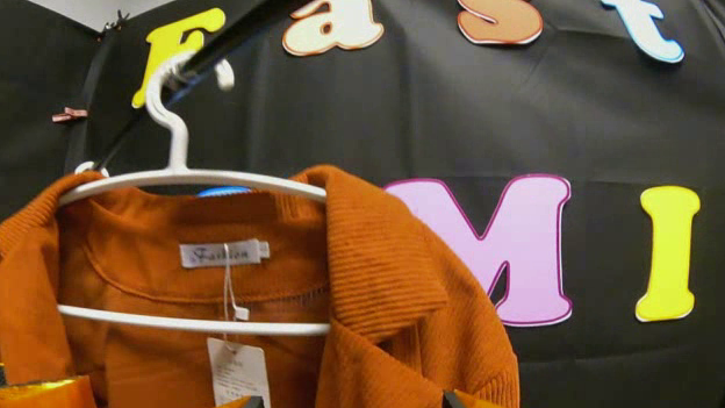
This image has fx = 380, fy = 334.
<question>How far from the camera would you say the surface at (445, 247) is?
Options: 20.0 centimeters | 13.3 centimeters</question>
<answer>20.0 centimeters</answer>
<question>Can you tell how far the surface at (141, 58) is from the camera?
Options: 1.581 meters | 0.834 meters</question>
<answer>0.834 meters</answer>
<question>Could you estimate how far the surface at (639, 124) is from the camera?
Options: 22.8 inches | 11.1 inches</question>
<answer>22.8 inches</answer>
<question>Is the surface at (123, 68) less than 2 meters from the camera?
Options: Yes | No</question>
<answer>Yes</answer>
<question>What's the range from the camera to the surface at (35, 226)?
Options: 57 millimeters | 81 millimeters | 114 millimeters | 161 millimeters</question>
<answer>161 millimeters</answer>
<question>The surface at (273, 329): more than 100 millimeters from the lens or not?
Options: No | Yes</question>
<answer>Yes</answer>
